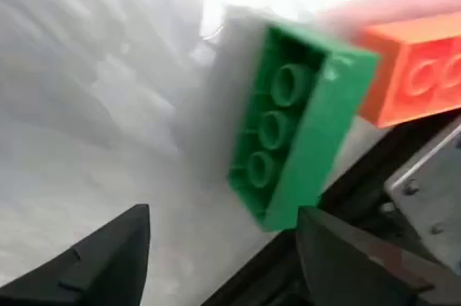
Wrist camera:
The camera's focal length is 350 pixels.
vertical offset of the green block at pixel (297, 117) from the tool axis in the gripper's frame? 0.029 m up
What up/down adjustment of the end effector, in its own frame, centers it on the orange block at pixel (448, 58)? 0.047 m up
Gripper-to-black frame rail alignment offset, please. 0.037 m right and 0.082 m down
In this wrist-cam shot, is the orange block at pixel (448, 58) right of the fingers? yes
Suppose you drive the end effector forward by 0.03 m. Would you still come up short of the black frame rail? yes
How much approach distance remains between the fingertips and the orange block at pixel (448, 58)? 0.035 m
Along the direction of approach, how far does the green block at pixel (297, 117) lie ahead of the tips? 0.013 m
